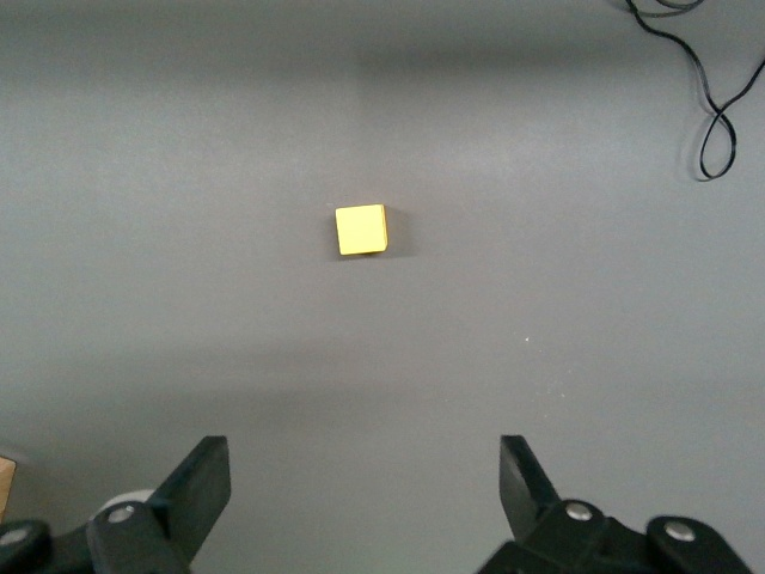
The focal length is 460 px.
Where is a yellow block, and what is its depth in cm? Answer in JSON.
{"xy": [362, 233], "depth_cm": 50.2}
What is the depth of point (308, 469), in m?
0.607
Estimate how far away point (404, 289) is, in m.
0.560
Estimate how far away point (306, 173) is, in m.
0.542
